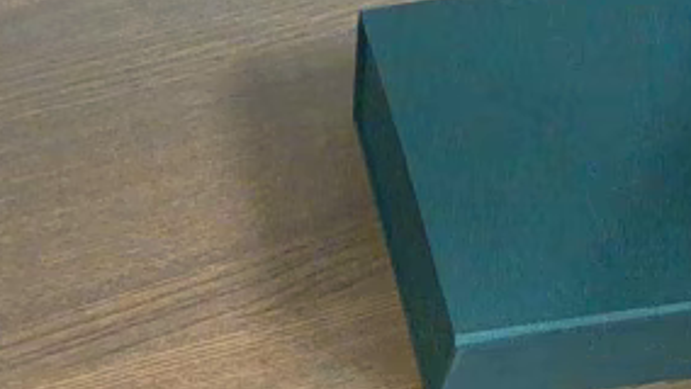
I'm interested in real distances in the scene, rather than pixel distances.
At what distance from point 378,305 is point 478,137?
0.330 ft

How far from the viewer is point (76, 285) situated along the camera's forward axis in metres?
0.406

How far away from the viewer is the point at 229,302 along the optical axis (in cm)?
40.5

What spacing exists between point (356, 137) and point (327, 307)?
0.110 m

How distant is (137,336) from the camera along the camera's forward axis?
39.1 cm

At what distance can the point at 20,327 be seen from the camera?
39.1cm

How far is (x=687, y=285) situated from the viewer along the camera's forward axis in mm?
326

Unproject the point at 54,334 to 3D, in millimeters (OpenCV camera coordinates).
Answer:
(-151, 72, 389)

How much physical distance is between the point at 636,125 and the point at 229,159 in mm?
208

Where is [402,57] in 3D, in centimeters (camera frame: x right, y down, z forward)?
(2.5, -6.4, 39.0)

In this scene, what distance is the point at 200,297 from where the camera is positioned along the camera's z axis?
40.5 cm

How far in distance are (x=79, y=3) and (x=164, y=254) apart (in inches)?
8.36

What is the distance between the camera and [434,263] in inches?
12.91

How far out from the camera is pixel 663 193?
0.350m

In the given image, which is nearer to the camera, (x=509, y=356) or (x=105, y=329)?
(x=509, y=356)

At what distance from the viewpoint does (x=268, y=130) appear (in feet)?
1.538

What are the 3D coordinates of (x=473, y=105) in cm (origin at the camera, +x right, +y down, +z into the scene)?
(5.5, -3.9, 37.4)

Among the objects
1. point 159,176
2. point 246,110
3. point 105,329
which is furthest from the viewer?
point 246,110

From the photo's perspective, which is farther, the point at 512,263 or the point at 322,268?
the point at 322,268

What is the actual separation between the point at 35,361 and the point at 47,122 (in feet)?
0.519

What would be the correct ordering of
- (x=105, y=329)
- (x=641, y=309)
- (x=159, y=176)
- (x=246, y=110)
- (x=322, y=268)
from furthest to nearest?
(x=246, y=110) → (x=159, y=176) → (x=322, y=268) → (x=105, y=329) → (x=641, y=309)

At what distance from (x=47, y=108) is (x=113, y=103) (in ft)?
0.138

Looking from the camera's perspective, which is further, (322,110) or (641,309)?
(322,110)
